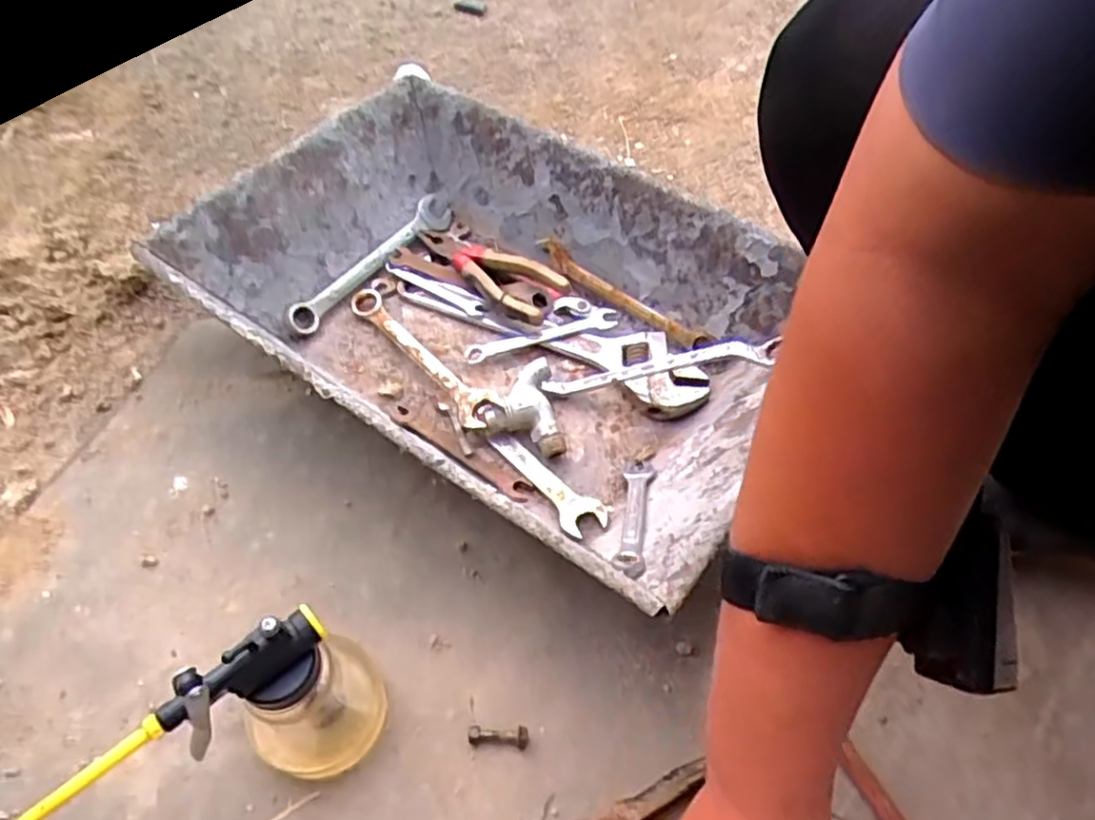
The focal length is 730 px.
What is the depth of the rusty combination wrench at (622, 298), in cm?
64.5
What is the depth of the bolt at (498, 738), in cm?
46.0
